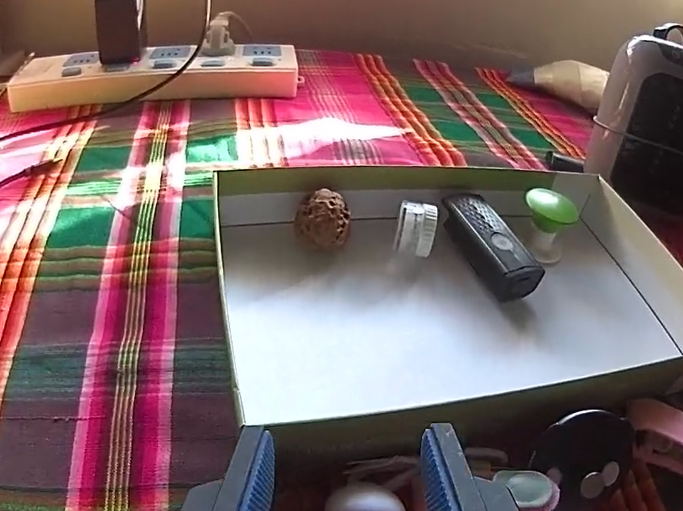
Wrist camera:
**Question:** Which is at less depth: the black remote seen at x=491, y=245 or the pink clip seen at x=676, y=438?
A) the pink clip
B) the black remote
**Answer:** A

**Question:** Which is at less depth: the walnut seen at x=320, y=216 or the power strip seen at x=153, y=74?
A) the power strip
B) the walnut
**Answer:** B

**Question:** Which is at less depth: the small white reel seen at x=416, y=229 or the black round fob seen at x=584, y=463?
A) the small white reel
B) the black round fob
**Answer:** B

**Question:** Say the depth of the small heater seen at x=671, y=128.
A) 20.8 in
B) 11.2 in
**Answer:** B

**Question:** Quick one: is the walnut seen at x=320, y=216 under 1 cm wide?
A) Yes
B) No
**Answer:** B

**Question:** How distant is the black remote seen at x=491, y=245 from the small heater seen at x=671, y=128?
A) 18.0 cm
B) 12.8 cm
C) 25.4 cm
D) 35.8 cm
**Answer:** A

